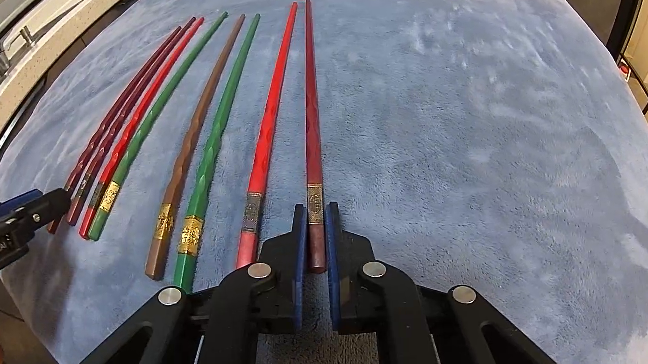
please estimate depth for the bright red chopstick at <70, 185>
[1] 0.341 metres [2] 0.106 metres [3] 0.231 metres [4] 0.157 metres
[4]
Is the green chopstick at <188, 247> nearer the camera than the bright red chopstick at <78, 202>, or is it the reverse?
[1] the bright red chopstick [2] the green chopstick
[2]
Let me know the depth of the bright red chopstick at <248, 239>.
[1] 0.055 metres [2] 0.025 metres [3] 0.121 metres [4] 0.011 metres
[3]
